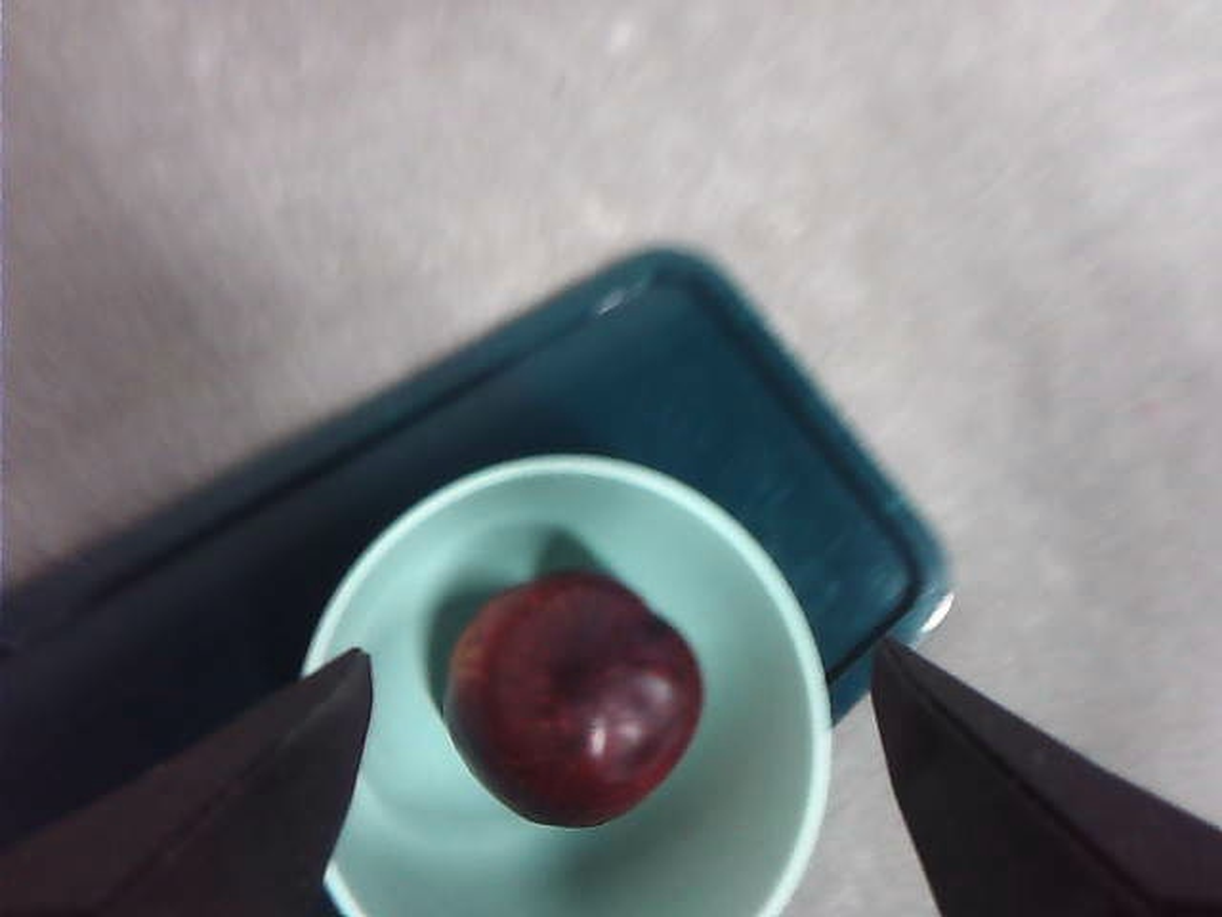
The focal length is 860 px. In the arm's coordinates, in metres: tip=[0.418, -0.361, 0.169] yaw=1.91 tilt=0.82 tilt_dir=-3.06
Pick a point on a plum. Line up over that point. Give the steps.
Plum: pixel (615, 656)
Spot straight below the gripper: (540, 735)
Gap right in the image ≈ 0.017 m
Gap up in the image ≈ 0.017 m
Image right, in the arm's axes = (cos(yaw), sin(yaw)) = (cos(1.91), sin(1.91)) = (-0.333, 0.943)
Image up, in the arm's axes = (-sin(yaw), cos(yaw)) = (-0.943, -0.333)
Move = gap right * image right + gap up * image up = 0.017 * (-0.333, 0.943) + 0.017 * (-0.943, -0.333) = (-0.022, 0.010) m
New position = tip + move = (0.418, -0.361) + (-0.022, 0.010) = (0.396, -0.351) m
Distance to move = sqrt((-0.022)^2 + 0.010^2) = 0.024 m
Lined up before the move (within 0.02 m)? 0.024 >= 0.02, so no
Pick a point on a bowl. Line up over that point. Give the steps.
Bowl: pixel (749, 623)
Spot straight below the gripper: (540, 735)
Gap right in the image ≈ 0.056 m
Gap up in the image ≈ 0.030 m
Image right, in the arm's axes = (cos(yaw), sin(yaw)) = (cos(1.91), sin(1.91)) = (-0.333, 0.943)
Image up, in the arm's axes = (-sin(yaw), cos(yaw)) = (-0.943, -0.333)
Move = gap right * image right + gap up * image up = 0.056 * (-0.333, 0.943) + 0.030 * (-0.943, -0.333) = (-0.047, 0.043) m
New position = tip + move = (0.418, -0.361) + (-0.047, 0.043) = (0.371, -0.318) m
Distance to move = sqrt((-0.047)^2 + 0.043^2) = 0.064 m
Lined up before the move (within 0.02 m)? 0.064 >= 0.02, so no
